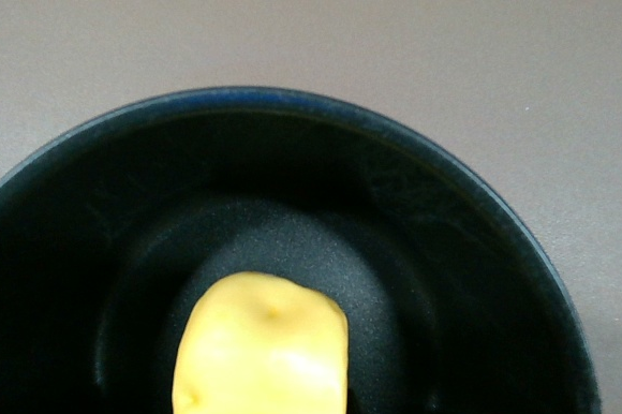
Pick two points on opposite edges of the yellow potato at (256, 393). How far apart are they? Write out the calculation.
Actual span ~ 5.0 cm
Edge pixels: (173, 393), (345, 393)
Apparent span = 345 - 173 = 172 px
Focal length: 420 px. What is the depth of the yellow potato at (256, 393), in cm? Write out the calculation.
Depth = focal length * actual span / apparent span = 420 * 5.0 / 172 = 12.2 cm
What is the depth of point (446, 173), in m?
0.097
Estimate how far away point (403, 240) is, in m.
0.167
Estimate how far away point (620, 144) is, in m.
0.184
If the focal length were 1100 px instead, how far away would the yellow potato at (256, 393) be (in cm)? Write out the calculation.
Depth = focal length * actual span / apparent span = 1100 * 5.0 / 172 = 32.0 cm
